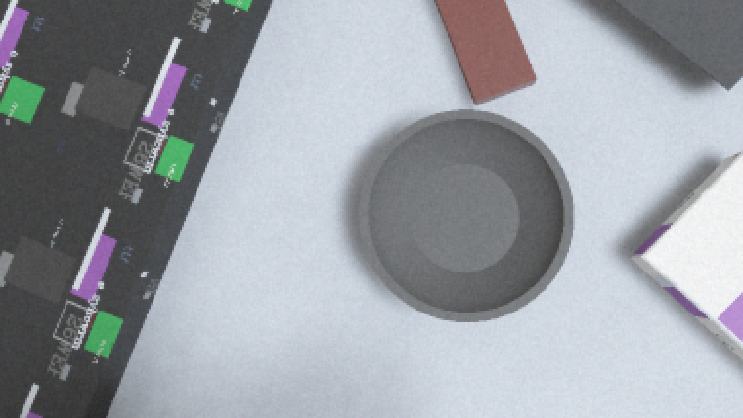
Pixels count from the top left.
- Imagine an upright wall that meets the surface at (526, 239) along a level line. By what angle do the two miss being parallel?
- 50 deg
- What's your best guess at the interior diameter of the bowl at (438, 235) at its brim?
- 0.08 m
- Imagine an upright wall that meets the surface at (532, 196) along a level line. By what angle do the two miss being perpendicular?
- 43 deg
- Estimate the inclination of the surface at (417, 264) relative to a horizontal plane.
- 41 deg
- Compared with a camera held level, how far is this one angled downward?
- 82 deg
